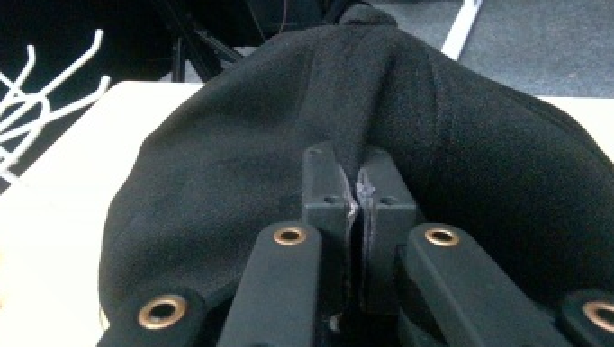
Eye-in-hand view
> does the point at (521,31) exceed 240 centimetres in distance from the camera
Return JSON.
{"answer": false}
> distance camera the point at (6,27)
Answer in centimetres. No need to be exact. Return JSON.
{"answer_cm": 108}
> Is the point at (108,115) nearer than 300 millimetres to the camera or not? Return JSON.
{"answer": false}
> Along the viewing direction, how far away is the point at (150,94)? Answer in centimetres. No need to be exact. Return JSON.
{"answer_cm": 66}
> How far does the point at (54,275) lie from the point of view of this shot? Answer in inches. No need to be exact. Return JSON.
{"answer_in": 18}
